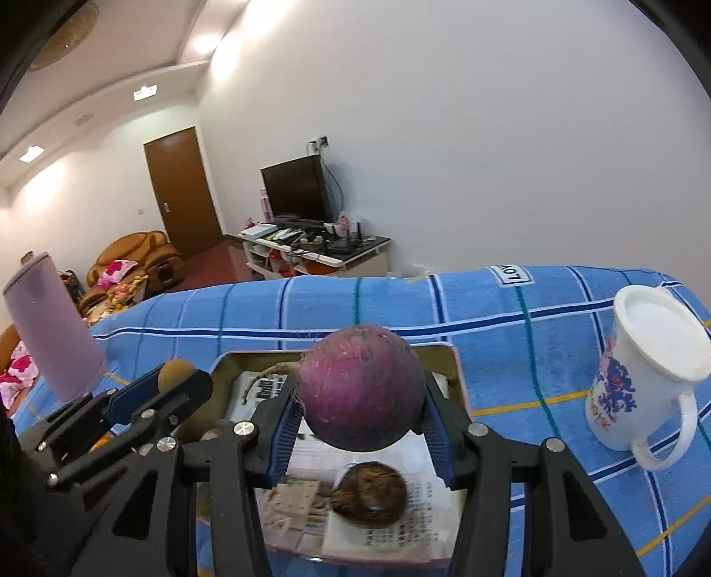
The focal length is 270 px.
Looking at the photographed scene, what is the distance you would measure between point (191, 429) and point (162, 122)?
478.7 centimetres

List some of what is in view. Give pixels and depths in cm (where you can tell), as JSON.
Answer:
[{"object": "white printed mug", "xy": [640, 382]}, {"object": "tall lilac tumbler", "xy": [53, 329]}, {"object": "big purple round fruit", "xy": [361, 386], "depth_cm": 8.4}, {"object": "brown husky fruit", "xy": [370, 493], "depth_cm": 12.5}]

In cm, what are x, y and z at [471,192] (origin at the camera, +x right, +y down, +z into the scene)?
(49.1, -49.5, 104.5)

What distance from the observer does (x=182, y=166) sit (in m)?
3.169

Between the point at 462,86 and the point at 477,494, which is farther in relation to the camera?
the point at 462,86

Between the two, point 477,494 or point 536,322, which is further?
point 536,322

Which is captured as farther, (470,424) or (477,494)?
(470,424)

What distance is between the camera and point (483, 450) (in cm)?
6.4

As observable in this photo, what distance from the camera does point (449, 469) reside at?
6.4 centimetres

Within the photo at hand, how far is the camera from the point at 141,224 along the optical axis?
3.012 metres

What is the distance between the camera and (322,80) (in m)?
1.238

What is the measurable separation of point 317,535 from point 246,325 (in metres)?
0.214

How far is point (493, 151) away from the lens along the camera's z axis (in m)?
0.868

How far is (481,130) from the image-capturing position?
2.808 feet

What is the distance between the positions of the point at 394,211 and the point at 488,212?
0.541 m

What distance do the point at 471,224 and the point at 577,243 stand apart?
0.491m

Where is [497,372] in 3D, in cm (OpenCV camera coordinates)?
(11.7, 5.5, 20.4)

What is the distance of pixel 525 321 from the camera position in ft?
0.677
